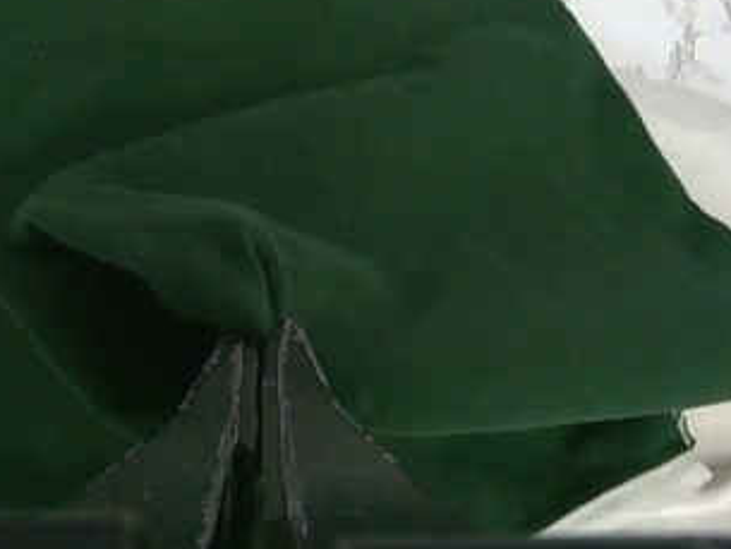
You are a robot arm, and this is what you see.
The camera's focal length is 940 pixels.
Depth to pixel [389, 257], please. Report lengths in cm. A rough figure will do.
Somewhere near 23 cm.
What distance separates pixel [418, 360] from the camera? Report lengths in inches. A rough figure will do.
Depth: 8 in.
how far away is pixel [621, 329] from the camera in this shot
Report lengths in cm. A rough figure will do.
The depth is 22 cm.
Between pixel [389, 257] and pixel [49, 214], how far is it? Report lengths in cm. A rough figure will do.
Estimated: 8 cm.
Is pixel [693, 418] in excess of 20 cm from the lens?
Yes
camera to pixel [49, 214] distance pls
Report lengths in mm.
189 mm.
